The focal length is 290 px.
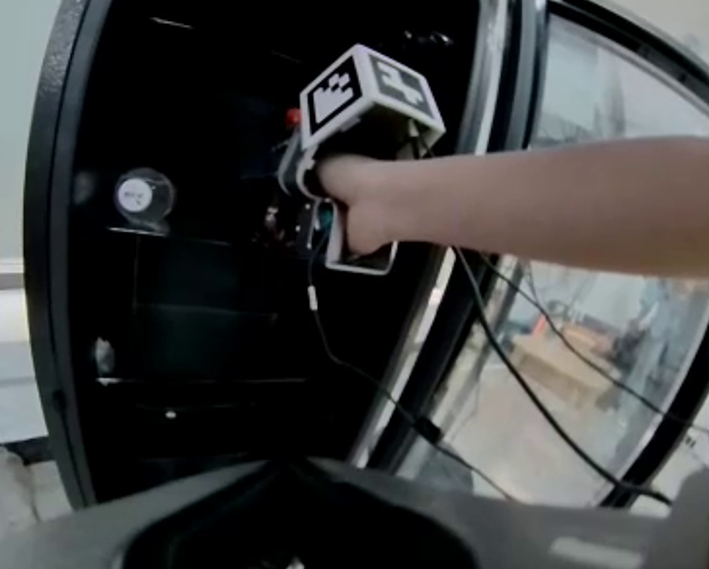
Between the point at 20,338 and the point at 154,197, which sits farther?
the point at 20,338

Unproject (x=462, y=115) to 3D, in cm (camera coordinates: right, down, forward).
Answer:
(12.3, -18.1, 30.6)

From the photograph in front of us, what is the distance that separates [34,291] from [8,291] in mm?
708

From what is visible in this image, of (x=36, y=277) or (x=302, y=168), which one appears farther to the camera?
(x=302, y=168)

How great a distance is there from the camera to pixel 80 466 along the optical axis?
0.170 meters

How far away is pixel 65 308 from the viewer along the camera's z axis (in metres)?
0.137

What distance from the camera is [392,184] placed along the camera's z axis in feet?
0.658

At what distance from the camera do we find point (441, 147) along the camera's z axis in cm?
32.0

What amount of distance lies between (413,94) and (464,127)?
12.9 centimetres

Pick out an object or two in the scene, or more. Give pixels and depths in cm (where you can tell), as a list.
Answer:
- glass fridge door (602, 98)
- dark fridge (78, 172): 13.1 cm

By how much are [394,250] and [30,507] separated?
905 millimetres

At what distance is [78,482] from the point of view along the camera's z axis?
172 millimetres

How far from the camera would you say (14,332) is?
33.8cm

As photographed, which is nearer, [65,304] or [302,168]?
[65,304]

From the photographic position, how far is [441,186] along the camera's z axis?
18.7 cm

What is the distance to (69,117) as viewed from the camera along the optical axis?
0.357 feet

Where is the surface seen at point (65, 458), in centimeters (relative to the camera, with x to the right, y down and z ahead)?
(-26.3, 16.5, 15.9)

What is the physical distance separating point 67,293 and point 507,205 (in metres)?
0.282
